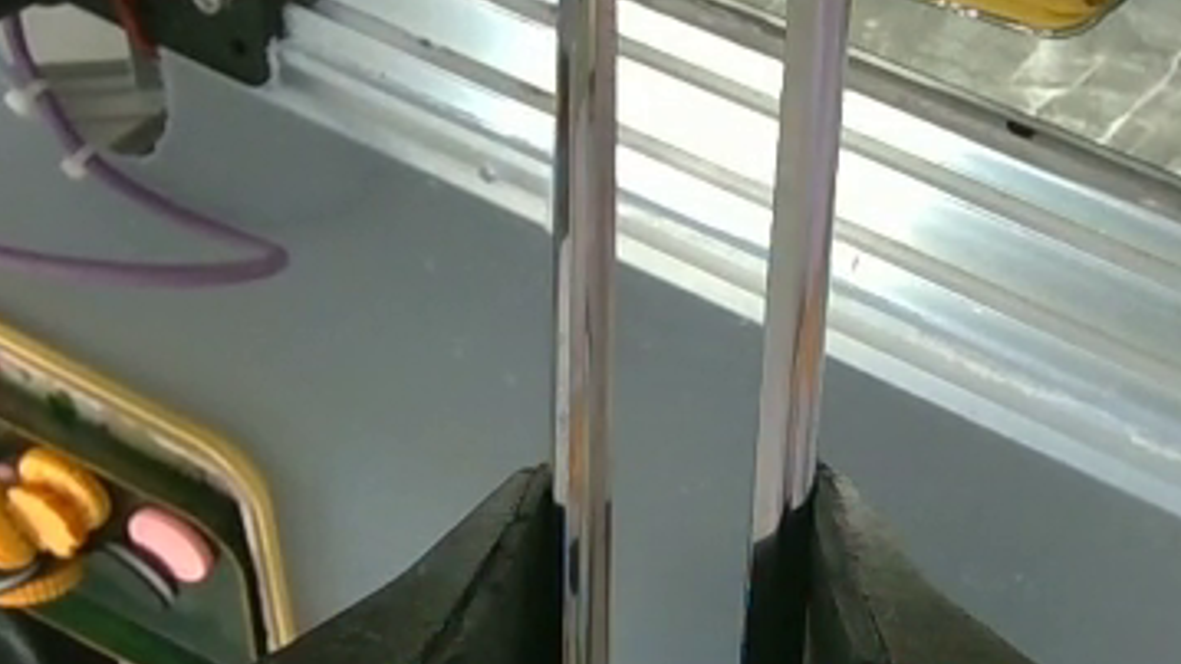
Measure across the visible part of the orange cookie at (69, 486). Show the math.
Real size ≈ 5.1 cm
Endpoints: (25, 454), (110, 515)
Size in pixels = sqrt((110 - 25)^2 + (515 - 454)^2) = 105 px
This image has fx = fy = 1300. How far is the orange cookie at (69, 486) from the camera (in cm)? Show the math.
Depth = focal length * real size / size in pixels = 1300 * 5.1 / 105 = 63.1 cm
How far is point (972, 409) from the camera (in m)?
0.38
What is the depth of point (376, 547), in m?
0.58
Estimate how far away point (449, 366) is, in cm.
48.0
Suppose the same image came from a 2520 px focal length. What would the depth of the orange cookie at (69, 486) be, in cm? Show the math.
Depth = focal length * real size / size in pixels = 2520 * 5.1 / 105 = 122.4 cm
